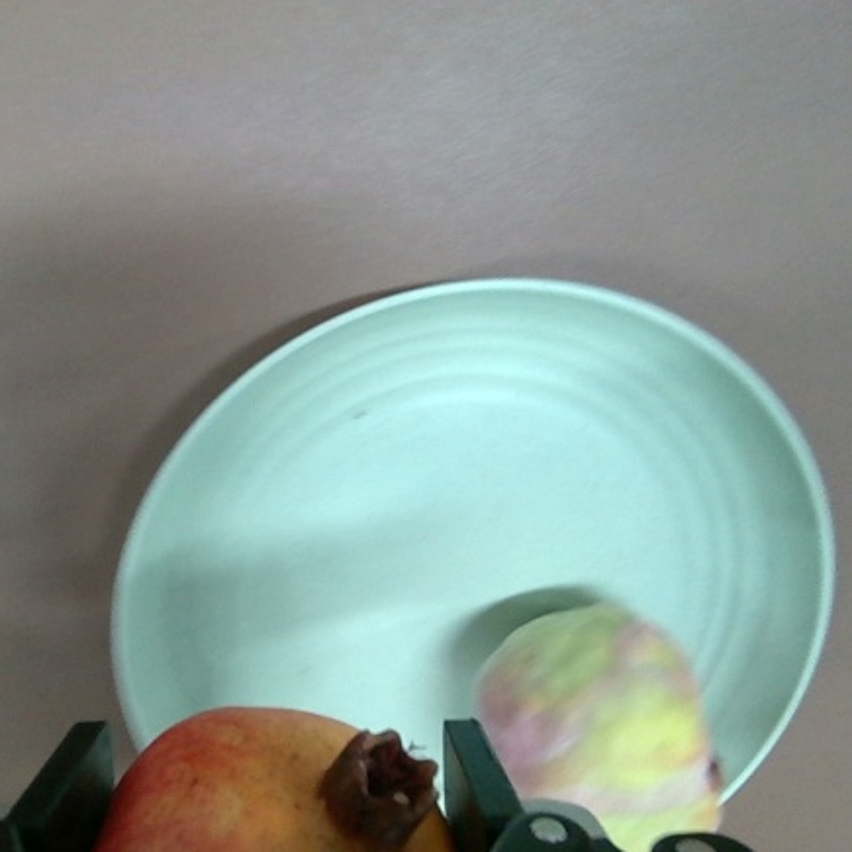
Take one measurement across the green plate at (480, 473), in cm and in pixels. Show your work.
True size ≈ 21.3 cm
Edge pixels: (143, 498), (834, 556)
Size in pixels = sqrt((834 - 143)^2 + (556 - 498)^2) = 693 px
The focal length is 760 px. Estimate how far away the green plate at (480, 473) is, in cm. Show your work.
Distance = focal length * true size / size in pixels = 760 * 21.3 / 693 = 23.4 cm
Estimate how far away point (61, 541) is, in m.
0.246
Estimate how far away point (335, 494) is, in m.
0.241
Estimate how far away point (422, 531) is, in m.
0.248
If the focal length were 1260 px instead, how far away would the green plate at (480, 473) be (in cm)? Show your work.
Distance = focal length * true size / size in pixels = 1260 * 21.3 / 693 = 38.7 cm
